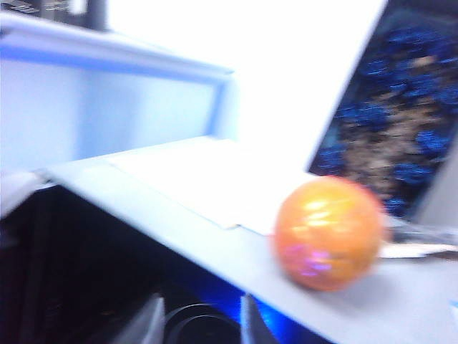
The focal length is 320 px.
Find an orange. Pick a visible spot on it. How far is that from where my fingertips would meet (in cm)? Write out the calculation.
Where the fingertips would meet: at (202, 297), depth ≈ 9.6 cm
Orange: at (328, 231), depth ≈ 19.4 cm
Ahead = object depth − fingertip depth = 19.4 − 9.6 = 9.8 cm
Right of the fingertips ≈ 6.6 cm
Down from the fingertips ≈ -0.1 cm
Distance = √(ahead² + right² + down²) = √(9.8² + 6.6² + (-0.1)²) = 11.8 cm
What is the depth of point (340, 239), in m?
0.192
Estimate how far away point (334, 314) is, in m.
0.211
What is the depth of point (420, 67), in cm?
59.0
